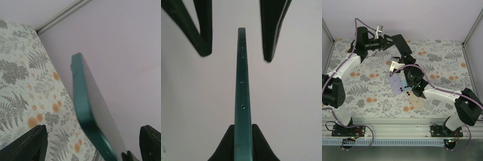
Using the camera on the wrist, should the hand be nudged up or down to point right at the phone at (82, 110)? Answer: Up.
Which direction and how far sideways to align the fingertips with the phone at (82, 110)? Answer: Left: 0.2 inches.
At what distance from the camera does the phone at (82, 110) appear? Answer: Approx. 2.7 inches.
